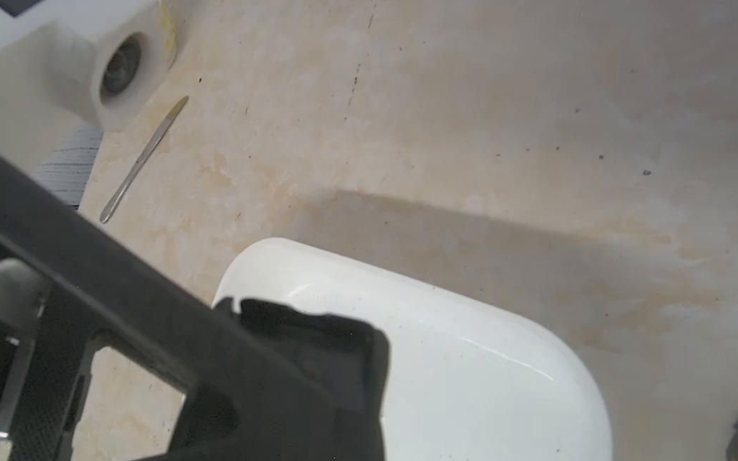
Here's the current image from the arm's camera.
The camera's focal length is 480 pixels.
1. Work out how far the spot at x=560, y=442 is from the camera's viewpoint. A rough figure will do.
29 centimetres
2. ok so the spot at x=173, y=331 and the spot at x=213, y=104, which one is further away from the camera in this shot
the spot at x=213, y=104
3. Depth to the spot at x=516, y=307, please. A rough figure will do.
31 centimetres
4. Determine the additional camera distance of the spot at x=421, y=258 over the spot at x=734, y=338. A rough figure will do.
8 centimetres
